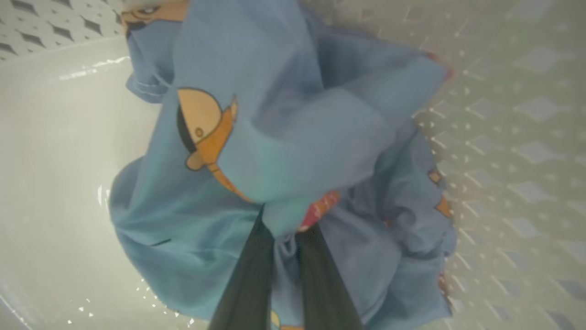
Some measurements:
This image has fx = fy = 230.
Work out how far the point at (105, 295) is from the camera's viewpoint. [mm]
Maybe 127 mm.
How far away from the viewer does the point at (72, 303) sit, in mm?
About 124 mm from the camera.
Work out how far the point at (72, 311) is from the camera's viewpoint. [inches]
Approximately 4.9 in.
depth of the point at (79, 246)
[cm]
11.6 cm or so.
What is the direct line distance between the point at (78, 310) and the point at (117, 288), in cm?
Looks like 3.0 cm.
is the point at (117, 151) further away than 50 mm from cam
yes
